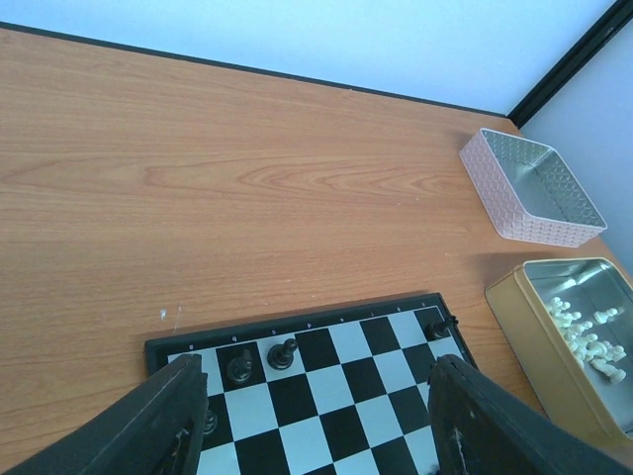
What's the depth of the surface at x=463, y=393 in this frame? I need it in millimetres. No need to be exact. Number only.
78
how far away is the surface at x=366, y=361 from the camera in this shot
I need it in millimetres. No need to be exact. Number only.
319
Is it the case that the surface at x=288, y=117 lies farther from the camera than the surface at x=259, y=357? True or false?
True
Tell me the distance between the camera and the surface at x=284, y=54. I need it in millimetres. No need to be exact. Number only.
570
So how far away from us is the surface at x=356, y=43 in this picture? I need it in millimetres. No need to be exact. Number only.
585
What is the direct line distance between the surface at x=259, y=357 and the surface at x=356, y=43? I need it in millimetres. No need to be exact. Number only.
499
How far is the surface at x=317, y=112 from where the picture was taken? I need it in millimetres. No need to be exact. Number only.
532
